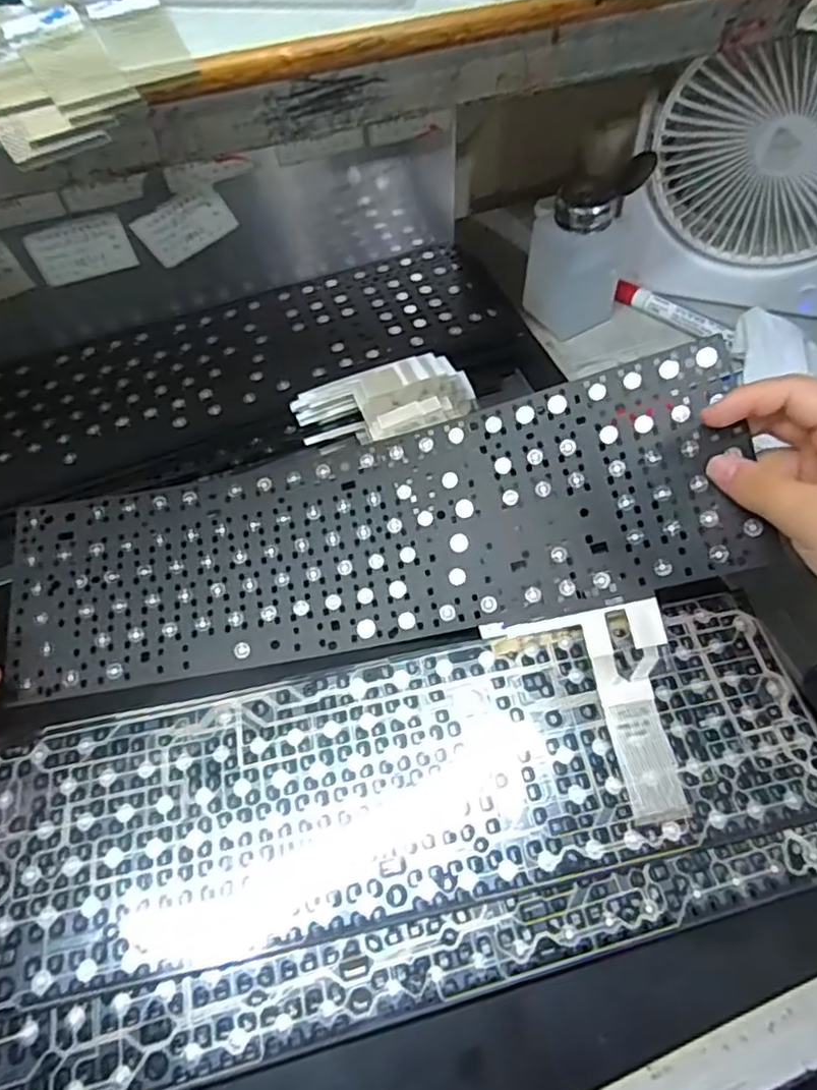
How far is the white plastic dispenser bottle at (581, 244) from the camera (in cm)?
49.1
